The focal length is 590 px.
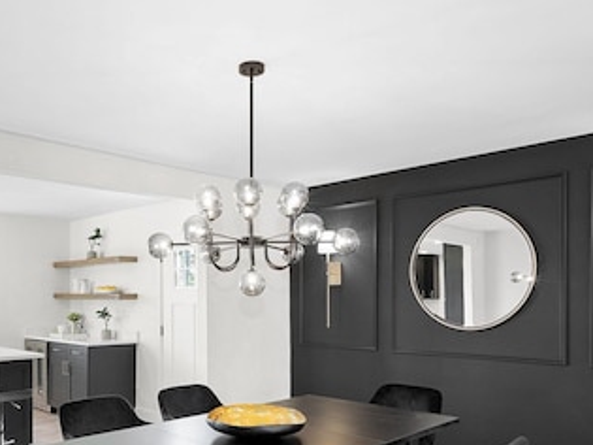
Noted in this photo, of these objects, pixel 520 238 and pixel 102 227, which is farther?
pixel 102 227

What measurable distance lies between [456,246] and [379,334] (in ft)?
3.18

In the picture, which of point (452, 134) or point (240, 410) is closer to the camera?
point (240, 410)

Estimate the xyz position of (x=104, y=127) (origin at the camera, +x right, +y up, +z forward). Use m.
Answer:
(-1.21, 0.60, 3.66)

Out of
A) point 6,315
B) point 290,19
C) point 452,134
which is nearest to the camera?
point 290,19

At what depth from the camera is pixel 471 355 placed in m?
4.57

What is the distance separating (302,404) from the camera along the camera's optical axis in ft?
11.2

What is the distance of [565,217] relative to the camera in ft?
14.0

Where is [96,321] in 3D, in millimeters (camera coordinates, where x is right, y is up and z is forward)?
(-2461, -1211, 6906)

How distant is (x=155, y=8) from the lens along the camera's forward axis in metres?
2.25

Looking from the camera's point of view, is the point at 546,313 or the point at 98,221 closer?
the point at 546,313

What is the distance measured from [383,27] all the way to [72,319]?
559 centimetres

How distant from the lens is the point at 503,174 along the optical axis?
4577 millimetres

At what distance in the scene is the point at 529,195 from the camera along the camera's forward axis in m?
4.45

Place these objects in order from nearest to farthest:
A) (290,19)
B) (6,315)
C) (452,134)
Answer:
(290,19) < (452,134) < (6,315)

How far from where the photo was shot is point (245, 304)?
17.9 ft

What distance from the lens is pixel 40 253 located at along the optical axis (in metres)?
7.22

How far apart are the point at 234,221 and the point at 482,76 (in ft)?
9.33

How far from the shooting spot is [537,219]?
14.5 ft

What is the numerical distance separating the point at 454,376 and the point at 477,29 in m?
2.85

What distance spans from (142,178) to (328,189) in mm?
1821

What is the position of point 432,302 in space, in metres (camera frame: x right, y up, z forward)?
(1.04, -0.65, 4.81)

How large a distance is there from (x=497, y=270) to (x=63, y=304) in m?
5.41
